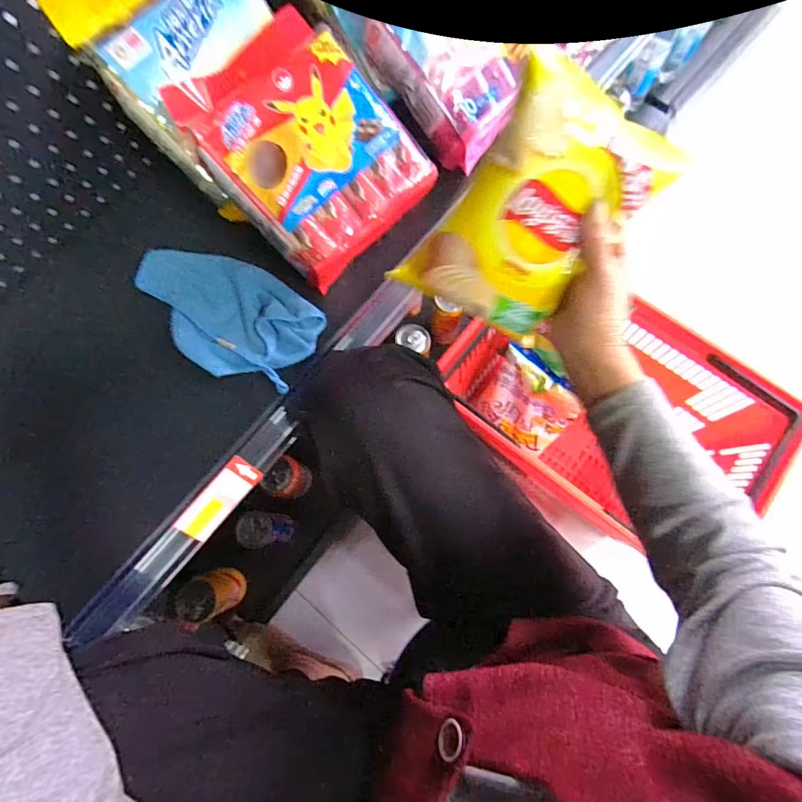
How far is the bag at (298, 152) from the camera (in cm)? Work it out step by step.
Edge pixels: (165, 85), (328, 291)
Actual size ~ 28.2 cm
Apparent size = sqrt((328 - 165)**2 + (291 - 85)**2) = 263 px
Focal length ~ 430 px
Distance from the camera = focal length * actual size / apparent size = 430 * 28.2 / 263 = 46.1 cm
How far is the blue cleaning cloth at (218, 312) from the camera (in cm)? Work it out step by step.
Edge pixels: (144, 254), (309, 357)
Actual size ~ 22.2 cm
Apparent size = sqrt((309 - 144)**2 + (357 - 254)**2) = 195 px
Distance from the camera = focal length * actual size / apparent size = 430 * 22.2 / 195 = 49.0 cm
